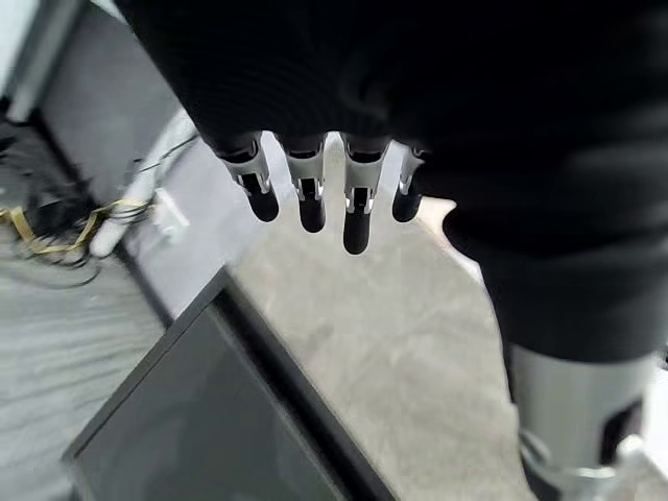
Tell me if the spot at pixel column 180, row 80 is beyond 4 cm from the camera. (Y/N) Y
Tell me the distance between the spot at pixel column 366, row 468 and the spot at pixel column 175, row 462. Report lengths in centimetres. Close to 21.5 cm.
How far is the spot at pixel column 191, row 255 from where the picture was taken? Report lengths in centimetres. It's roughly 88.8 cm from the lens.
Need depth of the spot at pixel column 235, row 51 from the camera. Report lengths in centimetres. I'd estimate 6.3 cm.
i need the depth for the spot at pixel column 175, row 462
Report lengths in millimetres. I'd say 346 mm.
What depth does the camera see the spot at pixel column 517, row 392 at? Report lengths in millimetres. I'd estimate 80 mm.
